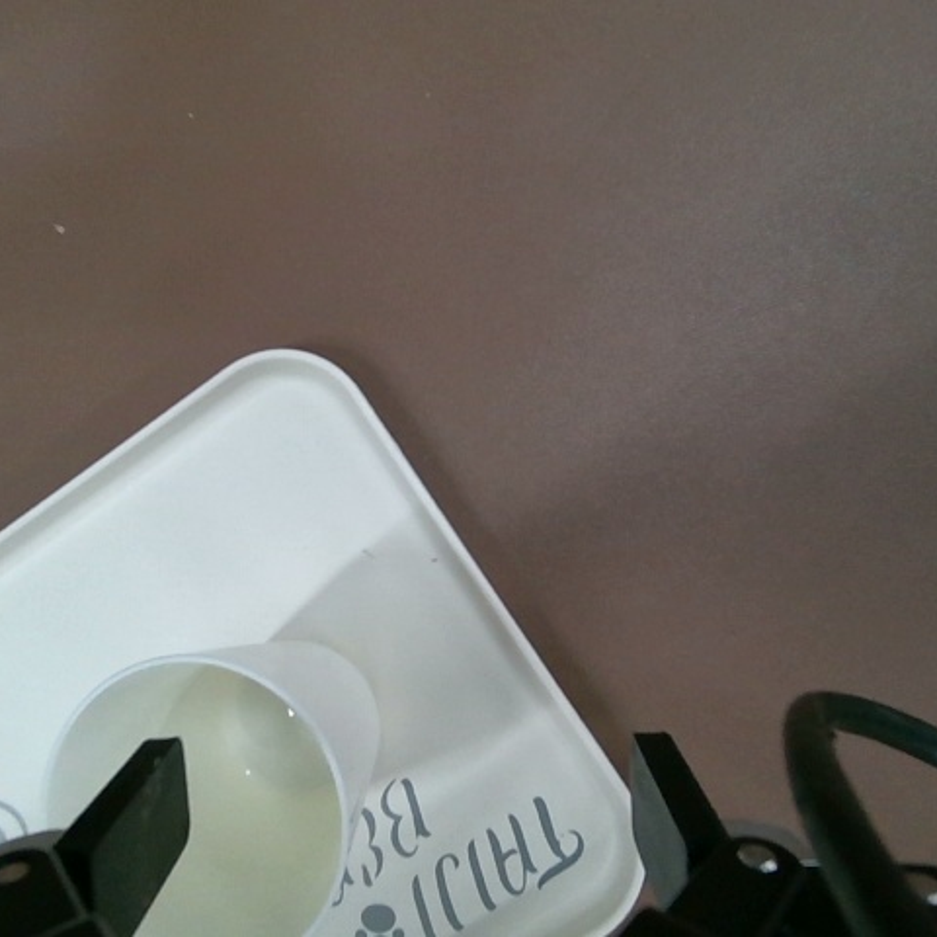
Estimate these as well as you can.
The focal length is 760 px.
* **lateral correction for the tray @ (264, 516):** left
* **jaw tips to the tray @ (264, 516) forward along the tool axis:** 4 inches
